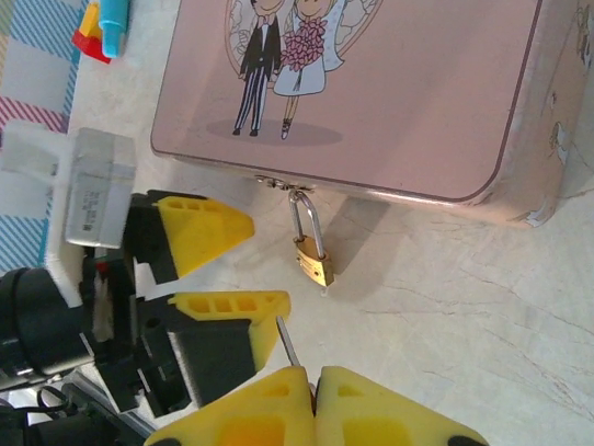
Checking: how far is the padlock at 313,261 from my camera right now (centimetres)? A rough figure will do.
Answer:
In camera coordinates, the padlock at 313,261 has a depth of 28 centimetres.
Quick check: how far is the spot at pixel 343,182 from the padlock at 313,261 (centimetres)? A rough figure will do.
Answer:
The actual distance between the spot at pixel 343,182 and the padlock at 313,261 is close to 10 centimetres.
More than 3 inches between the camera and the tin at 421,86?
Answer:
Yep.
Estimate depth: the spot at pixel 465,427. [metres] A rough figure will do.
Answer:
In camera coordinates, the spot at pixel 465,427 has a depth of 0.07 metres.
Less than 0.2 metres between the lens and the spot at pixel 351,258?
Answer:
Nope.
